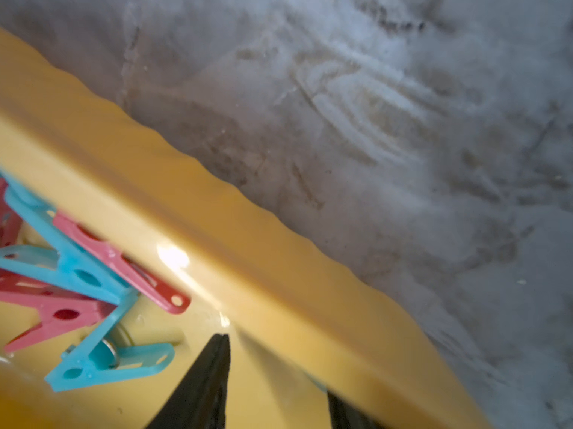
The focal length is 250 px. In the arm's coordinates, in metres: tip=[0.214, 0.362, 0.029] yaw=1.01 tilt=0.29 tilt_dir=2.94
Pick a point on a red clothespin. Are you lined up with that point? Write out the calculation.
Red clothespin: pixel (164, 295)
Where the gripper would land: (282, 325)
Gap right in the picture ≈ -0.041 m
Gap up in the picture ≈ 0.019 m
Picture right, in the arm's axes = (cos(yaw), sin(yaw)) = (cos(1.01), sin(1.01)) = (0.532, 0.847)
Picture up, in the arm's axes = (-sin(yaw), cos(yaw)) = (-0.847, 0.532)
Move = gap right × picture right + gap up × picture up = -0.041 × (0.532, 0.847) + 0.019 × (-0.847, 0.532) = (-0.038, -0.025) m
Target = tip + move = (0.214, 0.362) + (-0.038, -0.025) = (0.176, 0.337) m
Length of the move = √((-0.038)² + (-0.025)²) = 0.045 m
Lined up (within 0.02 m)? 0.045 ≥ 0.02, so no
